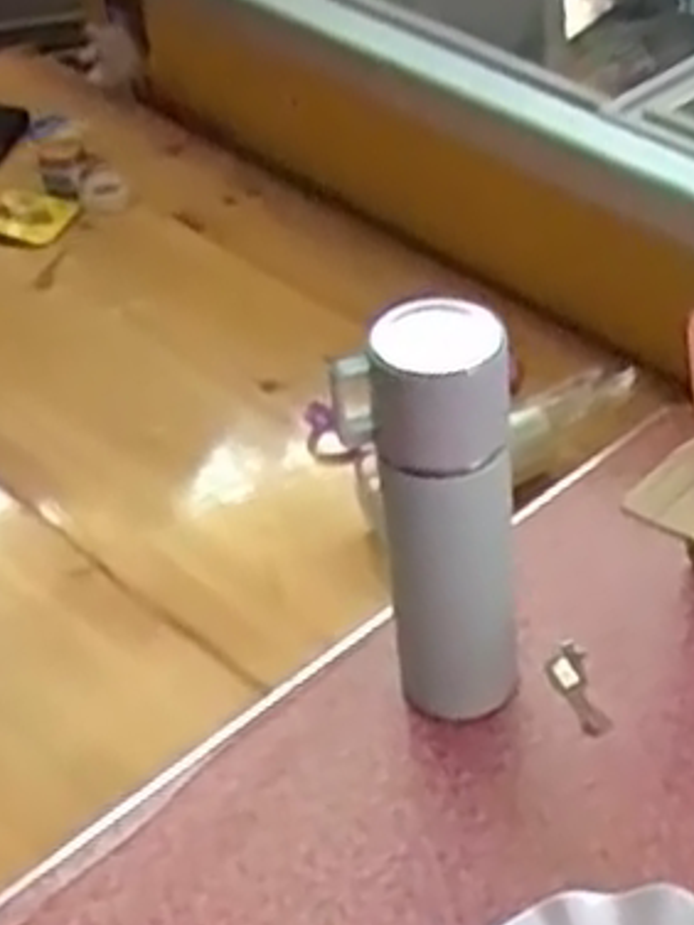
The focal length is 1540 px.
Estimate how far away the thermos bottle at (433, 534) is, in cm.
79.3
